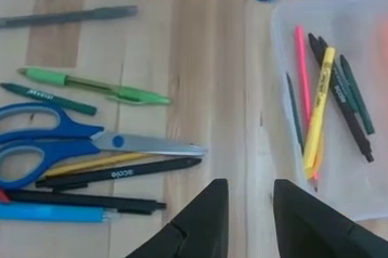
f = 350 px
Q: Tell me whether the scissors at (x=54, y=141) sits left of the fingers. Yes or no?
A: yes
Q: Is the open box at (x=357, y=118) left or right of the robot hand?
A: right
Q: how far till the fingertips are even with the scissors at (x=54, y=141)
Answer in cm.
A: 19.2
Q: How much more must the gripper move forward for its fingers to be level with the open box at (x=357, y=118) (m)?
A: 0.249
